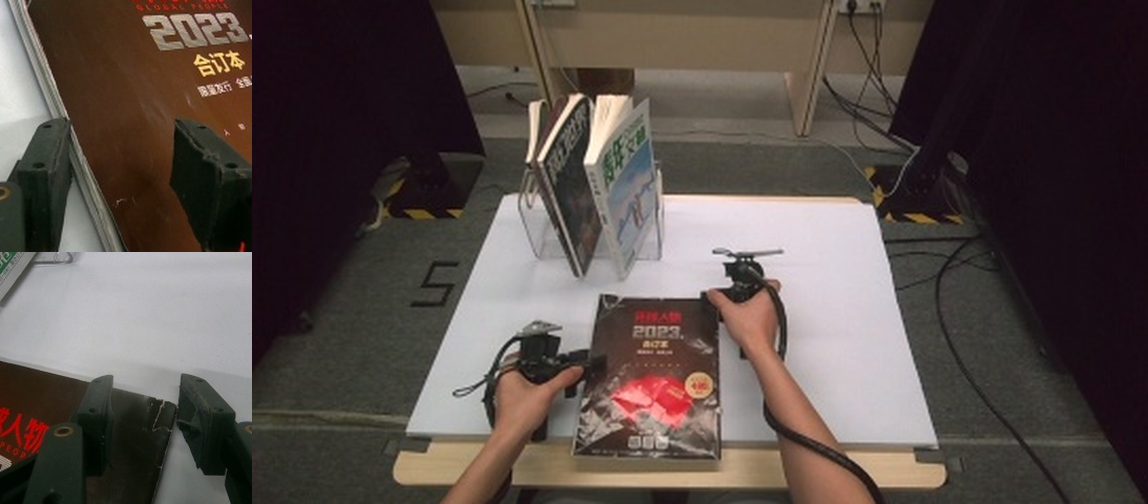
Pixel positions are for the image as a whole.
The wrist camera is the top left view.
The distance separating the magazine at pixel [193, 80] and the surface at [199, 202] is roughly 4.4 inches.
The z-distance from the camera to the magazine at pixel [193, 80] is 7.2 inches.
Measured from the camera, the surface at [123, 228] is 4.2 inches away.
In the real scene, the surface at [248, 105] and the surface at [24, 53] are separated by 5.7 inches, point to point.
